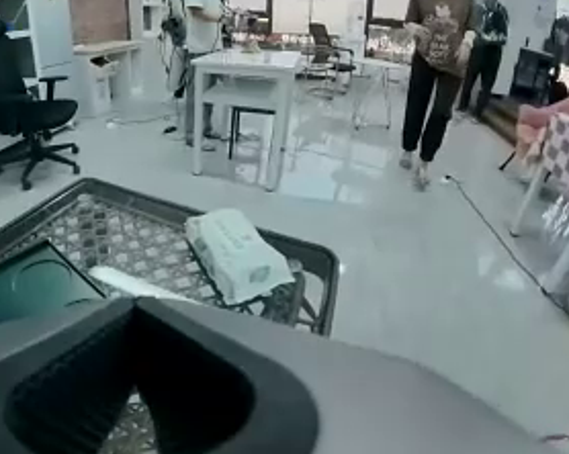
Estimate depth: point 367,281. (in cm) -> Its depth is about 159 centimetres.
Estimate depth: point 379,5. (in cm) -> Its depth is about 451 centimetres.
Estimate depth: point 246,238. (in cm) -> Its depth is about 54 centimetres.
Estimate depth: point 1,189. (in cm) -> Its depth is about 140 centimetres.
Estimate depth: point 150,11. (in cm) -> Its depth is about 364 centimetres.
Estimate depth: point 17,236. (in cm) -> Its depth is about 46 centimetres.
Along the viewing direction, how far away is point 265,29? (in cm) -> 468 centimetres from the camera.
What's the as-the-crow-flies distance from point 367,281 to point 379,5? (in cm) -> Just about 485 centimetres.
